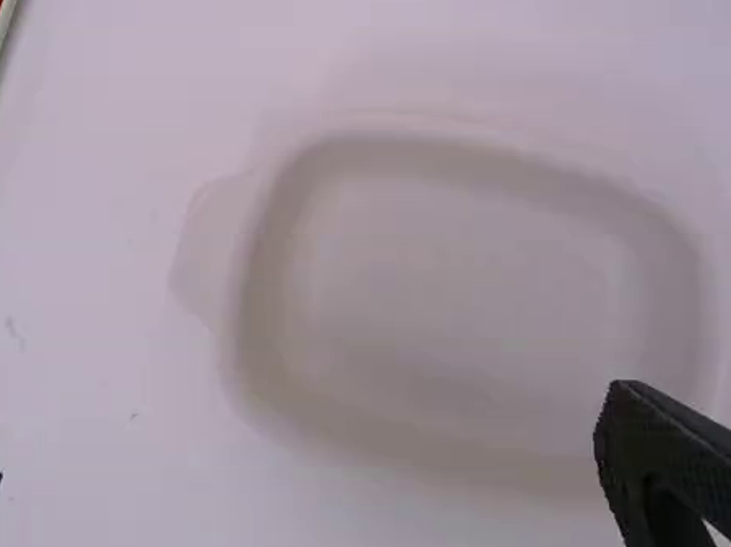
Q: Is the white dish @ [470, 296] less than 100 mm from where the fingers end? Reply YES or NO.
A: NO
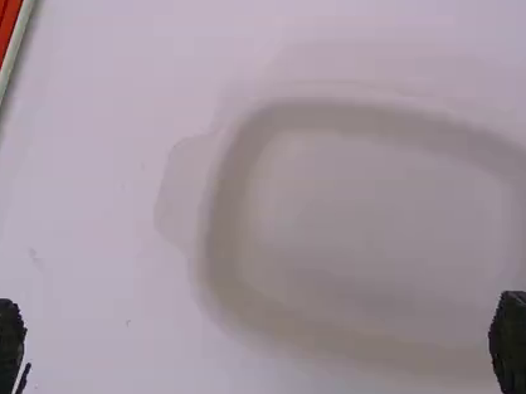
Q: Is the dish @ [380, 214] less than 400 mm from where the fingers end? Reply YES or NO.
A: YES
